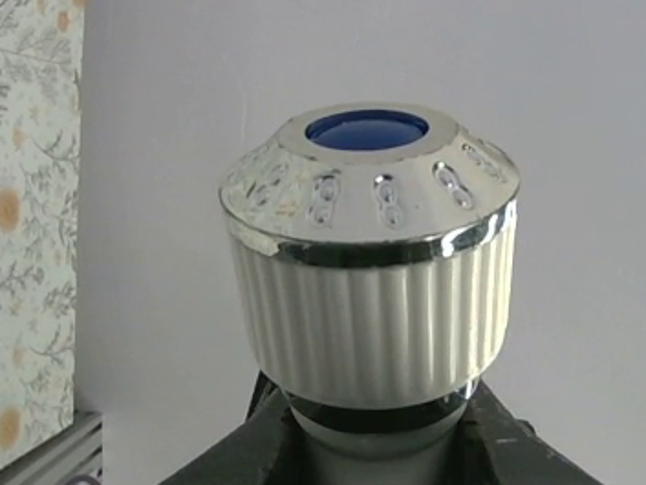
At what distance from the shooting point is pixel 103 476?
906mm

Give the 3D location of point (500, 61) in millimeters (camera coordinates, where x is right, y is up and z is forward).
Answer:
(201, 204, 805)

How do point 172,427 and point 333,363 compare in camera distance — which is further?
point 172,427

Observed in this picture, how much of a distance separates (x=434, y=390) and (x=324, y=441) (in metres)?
0.020

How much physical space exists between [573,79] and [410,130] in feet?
2.521

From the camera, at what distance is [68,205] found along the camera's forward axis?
0.789 m

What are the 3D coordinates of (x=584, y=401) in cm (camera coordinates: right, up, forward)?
(31.3, -19.0, 82.4)

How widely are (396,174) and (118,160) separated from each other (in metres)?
0.814

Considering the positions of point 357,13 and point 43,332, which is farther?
point 357,13

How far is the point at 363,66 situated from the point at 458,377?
2.506 feet

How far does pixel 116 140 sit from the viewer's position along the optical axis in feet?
2.811

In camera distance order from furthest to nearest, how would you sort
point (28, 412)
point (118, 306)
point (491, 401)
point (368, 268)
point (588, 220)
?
point (118, 306) > point (588, 220) > point (28, 412) > point (491, 401) > point (368, 268)

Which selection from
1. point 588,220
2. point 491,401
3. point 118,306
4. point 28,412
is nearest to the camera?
point 491,401

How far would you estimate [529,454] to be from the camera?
0.096m

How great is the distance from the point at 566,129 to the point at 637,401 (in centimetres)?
33.5

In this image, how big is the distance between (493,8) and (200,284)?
0.463m

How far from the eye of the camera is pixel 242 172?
0.096m

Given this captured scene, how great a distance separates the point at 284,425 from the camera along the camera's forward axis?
111mm

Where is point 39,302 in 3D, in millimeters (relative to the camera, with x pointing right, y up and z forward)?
(-279, -61, 735)

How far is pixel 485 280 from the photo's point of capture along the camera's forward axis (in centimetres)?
8.9

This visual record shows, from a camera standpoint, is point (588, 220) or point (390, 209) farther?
point (588, 220)

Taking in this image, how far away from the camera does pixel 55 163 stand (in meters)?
0.751

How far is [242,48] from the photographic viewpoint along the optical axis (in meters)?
0.837
